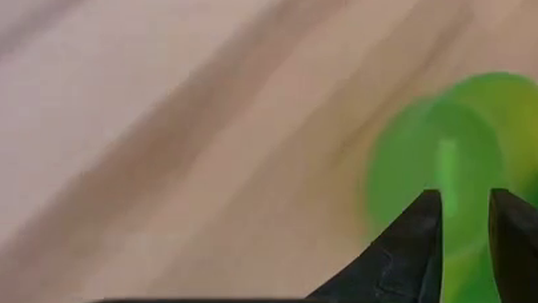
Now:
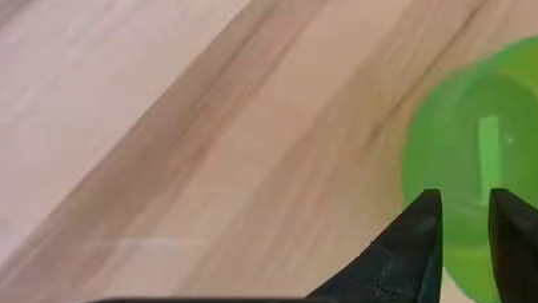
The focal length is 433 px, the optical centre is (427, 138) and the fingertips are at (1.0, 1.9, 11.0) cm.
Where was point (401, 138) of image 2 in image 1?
[367, 155]
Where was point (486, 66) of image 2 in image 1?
[446, 96]
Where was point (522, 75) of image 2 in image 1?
[478, 106]
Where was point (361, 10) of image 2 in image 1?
[339, 40]
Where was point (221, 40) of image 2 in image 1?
[215, 60]
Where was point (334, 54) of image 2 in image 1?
[313, 77]
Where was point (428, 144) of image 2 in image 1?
[391, 161]
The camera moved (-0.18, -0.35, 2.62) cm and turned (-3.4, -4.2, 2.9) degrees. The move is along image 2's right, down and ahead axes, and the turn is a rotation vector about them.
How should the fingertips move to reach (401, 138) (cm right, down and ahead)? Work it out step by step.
Match in image 1: (367, 155)
Lens distortion: small
With the camera's turn undone = (367, 155) rotated by (3.4, 4.2, -2.9) degrees = (399, 131)
Shift in y = 131 - 138 = -7 px, too small to triangulate
Depth by eye ≈ 19.6 cm
Right of the camera = (x - centre x) · depth / focal length = (401 - 427) · 19.6 / 433 = -1.2 cm
Down from the camera = (y - centre y) · depth / focal length = (138 - 138) · 19.6 / 433 = 0.0 cm
From the fingertips = (right, down, depth) - fingertips = (-1.2, 0.0, 19.6) - (1.0, 1.9, 11.0) = (-2.2, -1.9, 8.6) cm
Between the fingers? no
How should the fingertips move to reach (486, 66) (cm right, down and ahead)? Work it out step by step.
Match in image 1: (446, 96)
Lens distortion: small
With the camera's turn undone = (446, 96) rotated by (3.4, 4.2, -2.9) degrees = (475, 68)
Shift in x = 475 - 486 = -11 px
Pixels from centre = 475 - 427 = 48 px
Depth = (focal length · move right - pixels from centre · move ahead) / shift = (433 · (-0.18) - 48 · 2.62) / (-11) = (-77.94 - 125.76) / (-11) = -203.7 / (-11) = 18.5 cm
Right of the camera = (x - centre x) · depth / focal length = (486 - 427) · 18.5 / 433 = 2.5 cm
Down from the camera = (y - centre y) · depth / focal length = (66 - 138) · 18.5 / 433 = -3.1 cm
From the fingertips = (right, down, depth) - fingertips = (2.5, -3.1, 18.5) - (1.0, 1.9, 11.0) = (1.5, -5.0, 7.5) cm
Between the fingers? no
